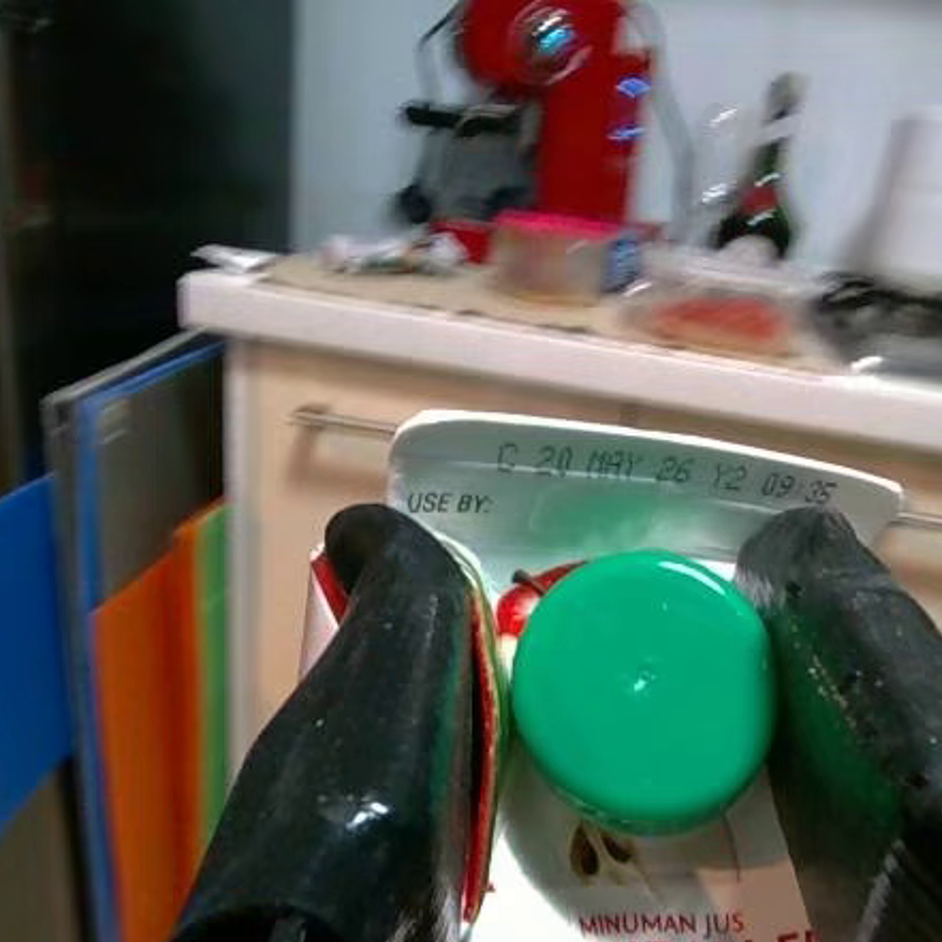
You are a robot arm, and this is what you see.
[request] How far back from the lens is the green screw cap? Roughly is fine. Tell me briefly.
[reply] Somewhere near 84 mm.
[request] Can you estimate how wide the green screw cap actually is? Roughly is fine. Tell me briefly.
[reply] About 26 mm.
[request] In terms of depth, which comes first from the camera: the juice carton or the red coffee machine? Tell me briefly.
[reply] Going with the juice carton.
